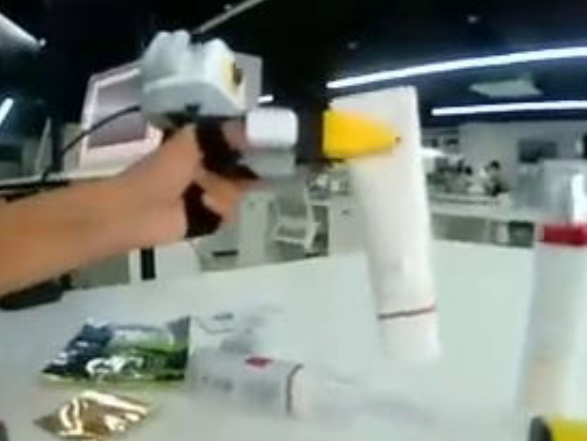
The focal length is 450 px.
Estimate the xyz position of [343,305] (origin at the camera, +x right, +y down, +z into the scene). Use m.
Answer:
(0.065, 0.108, 0.567)

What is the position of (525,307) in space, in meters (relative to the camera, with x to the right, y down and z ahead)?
(0.312, 0.113, 0.536)

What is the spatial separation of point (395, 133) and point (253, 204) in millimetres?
3913

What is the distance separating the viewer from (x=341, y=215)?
10.984 ft

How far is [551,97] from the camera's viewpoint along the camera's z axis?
4.838 m

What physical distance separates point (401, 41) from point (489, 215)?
2856 millimetres

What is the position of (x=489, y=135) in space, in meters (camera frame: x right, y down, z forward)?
(2.542, -1.104, 5.374)

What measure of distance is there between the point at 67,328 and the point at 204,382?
0.222 metres

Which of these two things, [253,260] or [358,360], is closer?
[358,360]

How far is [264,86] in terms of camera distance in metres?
5.443

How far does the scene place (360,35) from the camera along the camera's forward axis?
4.784 meters

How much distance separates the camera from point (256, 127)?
0.921 ft

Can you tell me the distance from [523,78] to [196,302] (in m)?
5.553

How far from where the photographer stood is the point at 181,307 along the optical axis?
21.19 inches

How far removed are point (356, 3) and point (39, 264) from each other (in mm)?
4382

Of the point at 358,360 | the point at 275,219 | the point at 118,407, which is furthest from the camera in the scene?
the point at 275,219

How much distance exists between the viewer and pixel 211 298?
0.585 metres

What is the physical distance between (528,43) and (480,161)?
1767 mm

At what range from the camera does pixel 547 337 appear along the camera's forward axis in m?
0.223

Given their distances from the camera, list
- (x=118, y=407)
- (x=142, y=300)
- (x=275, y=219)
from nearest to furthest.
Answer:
(x=118, y=407)
(x=142, y=300)
(x=275, y=219)

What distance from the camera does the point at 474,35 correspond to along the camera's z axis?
13.993 ft

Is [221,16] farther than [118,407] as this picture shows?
Yes
